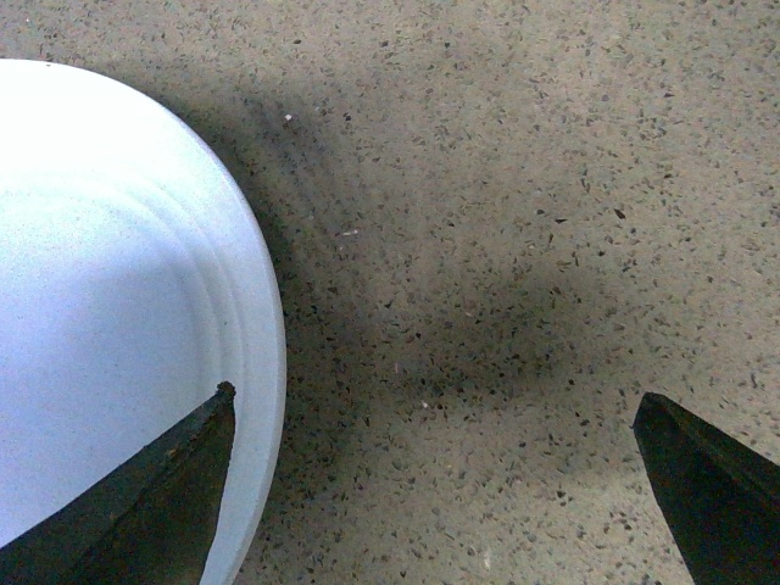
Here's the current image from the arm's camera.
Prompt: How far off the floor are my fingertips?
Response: 0.061m

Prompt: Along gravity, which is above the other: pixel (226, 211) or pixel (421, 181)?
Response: pixel (226, 211)

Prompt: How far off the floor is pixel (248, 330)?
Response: 0.022m

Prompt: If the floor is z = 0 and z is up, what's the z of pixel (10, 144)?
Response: 0.018m

